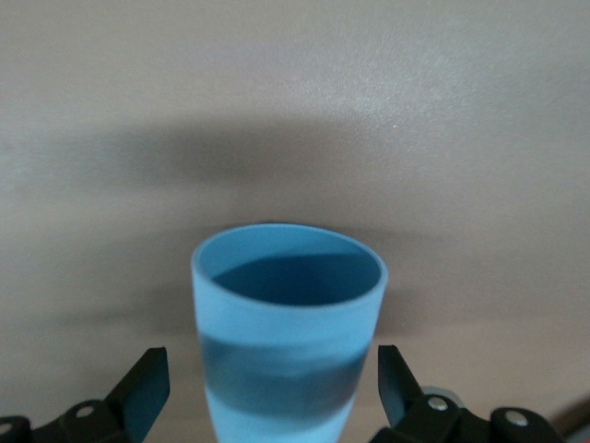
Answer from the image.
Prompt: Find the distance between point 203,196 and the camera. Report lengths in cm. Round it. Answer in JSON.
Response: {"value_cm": 17}

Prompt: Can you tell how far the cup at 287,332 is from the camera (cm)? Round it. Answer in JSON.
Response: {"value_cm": 12}

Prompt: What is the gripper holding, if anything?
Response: It does not clearly hold anything; its fingers are open on either side of a blue cup.

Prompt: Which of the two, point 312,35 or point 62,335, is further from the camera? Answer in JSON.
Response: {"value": "point 62,335"}

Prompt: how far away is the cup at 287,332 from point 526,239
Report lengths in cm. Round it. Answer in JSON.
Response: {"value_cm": 13}

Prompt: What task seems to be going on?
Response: Grasping a blue cup

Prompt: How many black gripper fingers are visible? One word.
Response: Two

